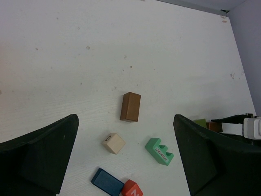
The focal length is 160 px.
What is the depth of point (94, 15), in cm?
37.2
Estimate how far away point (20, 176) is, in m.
0.07
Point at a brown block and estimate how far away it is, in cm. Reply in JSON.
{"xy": [130, 106], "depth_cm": 34.1}
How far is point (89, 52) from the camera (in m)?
0.35
